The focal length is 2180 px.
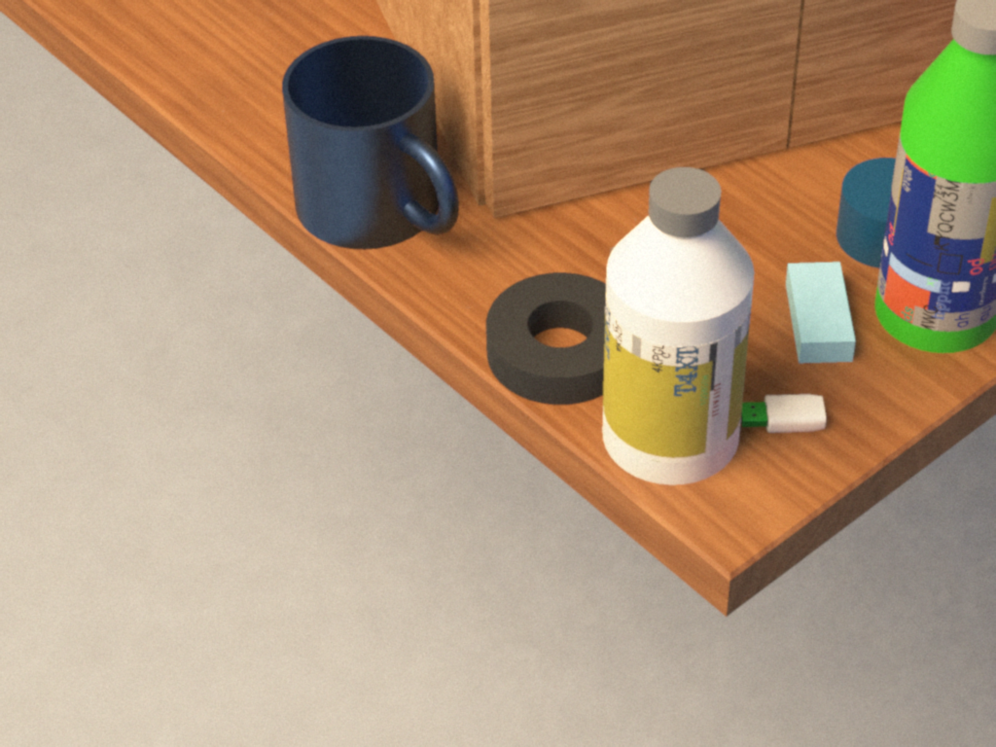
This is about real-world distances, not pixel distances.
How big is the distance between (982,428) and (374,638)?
0.650 m

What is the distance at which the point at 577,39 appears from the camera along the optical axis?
106.2 cm

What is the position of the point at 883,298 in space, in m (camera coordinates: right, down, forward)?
(0.187, -0.037, 1.060)

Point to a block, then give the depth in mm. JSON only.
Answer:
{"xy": [820, 312], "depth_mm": 1058}

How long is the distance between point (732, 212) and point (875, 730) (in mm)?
924

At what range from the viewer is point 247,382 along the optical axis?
7.366 feet

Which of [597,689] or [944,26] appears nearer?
[944,26]

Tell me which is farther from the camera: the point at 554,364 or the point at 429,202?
the point at 429,202

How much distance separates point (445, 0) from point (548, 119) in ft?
0.259

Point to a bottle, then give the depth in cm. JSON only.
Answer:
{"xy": [676, 336], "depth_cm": 93.2}

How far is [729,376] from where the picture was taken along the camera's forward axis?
0.963 metres

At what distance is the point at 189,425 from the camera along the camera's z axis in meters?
2.205

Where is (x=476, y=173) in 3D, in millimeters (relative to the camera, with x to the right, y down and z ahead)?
(-11, -103, 1125)

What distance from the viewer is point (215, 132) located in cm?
118.2

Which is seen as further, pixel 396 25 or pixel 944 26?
pixel 396 25

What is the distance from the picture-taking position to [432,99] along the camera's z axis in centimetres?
108.3

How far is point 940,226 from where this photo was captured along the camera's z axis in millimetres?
1001

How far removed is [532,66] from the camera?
1064 millimetres

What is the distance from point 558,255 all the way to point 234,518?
1.067 metres
